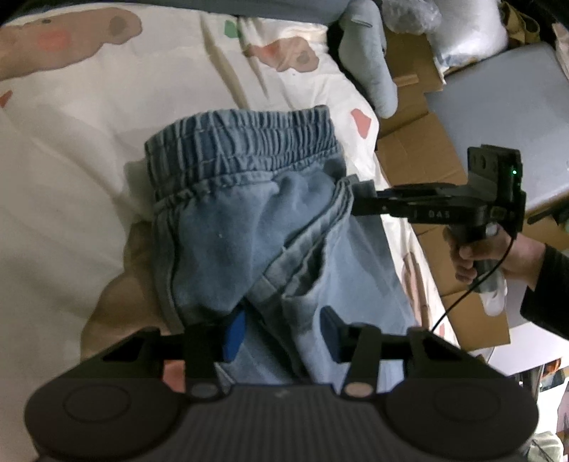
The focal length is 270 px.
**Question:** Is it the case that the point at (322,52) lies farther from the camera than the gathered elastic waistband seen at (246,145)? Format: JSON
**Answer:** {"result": true}

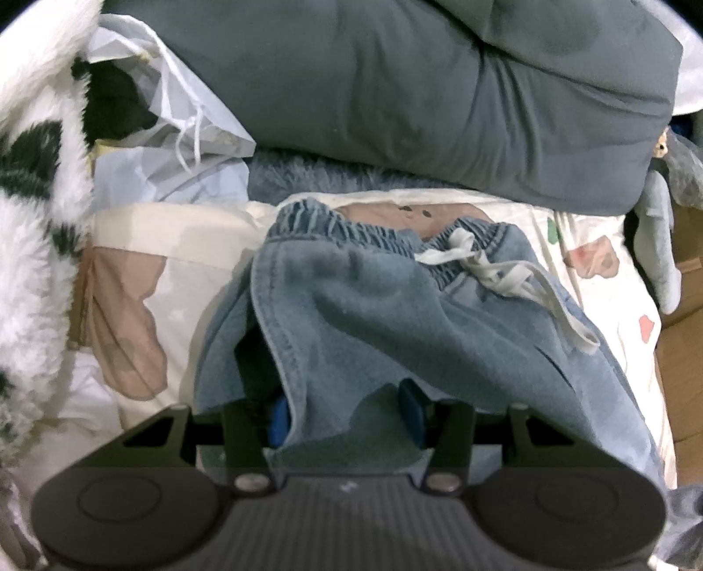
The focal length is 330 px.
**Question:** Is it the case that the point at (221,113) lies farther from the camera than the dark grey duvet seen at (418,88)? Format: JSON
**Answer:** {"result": false}

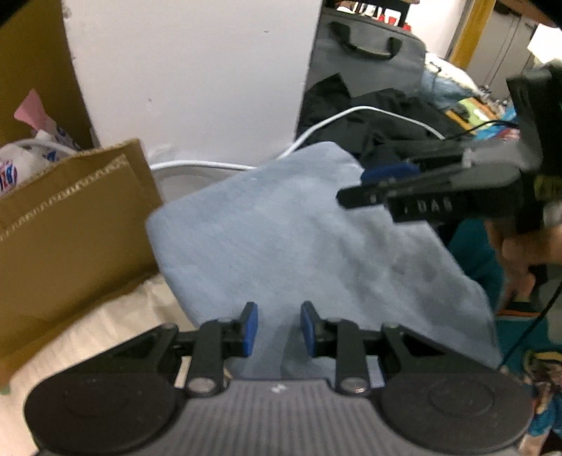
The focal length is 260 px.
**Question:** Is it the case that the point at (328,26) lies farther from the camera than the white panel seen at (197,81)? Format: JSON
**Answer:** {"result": true}

